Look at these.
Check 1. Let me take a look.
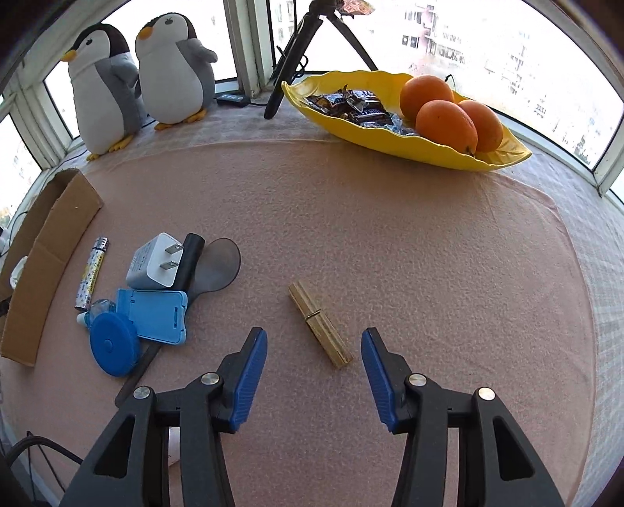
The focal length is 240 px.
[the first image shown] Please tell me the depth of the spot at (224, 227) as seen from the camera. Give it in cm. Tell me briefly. Looks like 18.8 centimetres.
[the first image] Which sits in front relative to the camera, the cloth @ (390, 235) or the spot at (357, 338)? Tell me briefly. The spot at (357, 338), I think.
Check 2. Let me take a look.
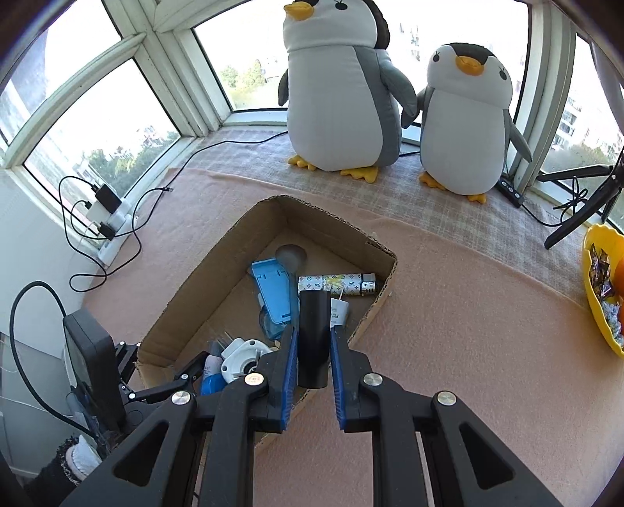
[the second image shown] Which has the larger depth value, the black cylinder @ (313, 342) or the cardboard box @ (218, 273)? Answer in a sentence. The farther one is the cardboard box.
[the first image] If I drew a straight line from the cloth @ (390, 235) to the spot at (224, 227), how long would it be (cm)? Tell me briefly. Around 13.4 centimetres.
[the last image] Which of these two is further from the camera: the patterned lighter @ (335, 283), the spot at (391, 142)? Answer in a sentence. The farther one is the spot at (391, 142).
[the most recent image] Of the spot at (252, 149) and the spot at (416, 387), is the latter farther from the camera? no
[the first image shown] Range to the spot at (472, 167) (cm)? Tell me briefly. 18.0 centimetres.
